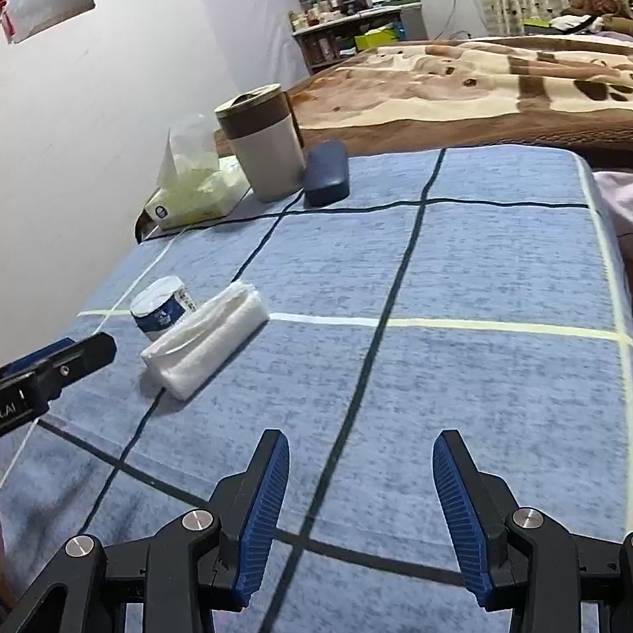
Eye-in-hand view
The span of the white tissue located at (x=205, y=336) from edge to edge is 4.6 cm.
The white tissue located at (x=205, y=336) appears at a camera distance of 28.9 cm.
